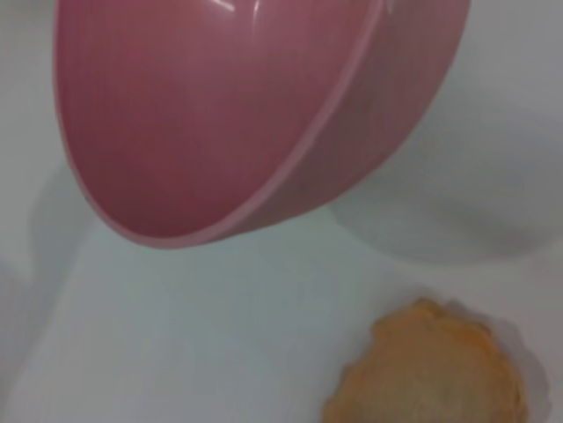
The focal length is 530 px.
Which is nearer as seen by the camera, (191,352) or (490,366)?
(490,366)

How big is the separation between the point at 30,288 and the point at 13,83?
0.625 feet

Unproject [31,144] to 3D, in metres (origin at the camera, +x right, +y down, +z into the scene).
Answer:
(-0.183, -0.049, 0.385)

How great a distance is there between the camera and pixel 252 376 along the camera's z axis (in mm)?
242

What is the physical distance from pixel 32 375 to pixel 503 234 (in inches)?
10.08

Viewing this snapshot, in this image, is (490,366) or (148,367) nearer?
(490,366)

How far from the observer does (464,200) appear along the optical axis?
0.230 metres

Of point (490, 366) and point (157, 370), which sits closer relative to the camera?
point (490, 366)

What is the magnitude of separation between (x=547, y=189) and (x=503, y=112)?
4.2 centimetres

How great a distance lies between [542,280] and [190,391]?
6.35 inches

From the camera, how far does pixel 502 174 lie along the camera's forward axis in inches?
8.96

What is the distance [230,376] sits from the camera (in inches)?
9.69

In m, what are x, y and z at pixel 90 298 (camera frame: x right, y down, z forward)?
(-0.111, 0.048, 0.303)

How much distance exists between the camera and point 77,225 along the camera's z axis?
331mm

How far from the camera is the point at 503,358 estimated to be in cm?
19.2

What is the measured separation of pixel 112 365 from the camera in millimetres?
278

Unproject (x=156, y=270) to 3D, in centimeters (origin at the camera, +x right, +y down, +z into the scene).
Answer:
(-7.1, 3.2, 29.0)

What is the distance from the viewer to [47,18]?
1.463 feet

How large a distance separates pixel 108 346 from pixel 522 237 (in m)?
0.209

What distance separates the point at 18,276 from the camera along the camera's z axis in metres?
0.336

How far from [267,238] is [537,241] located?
121mm
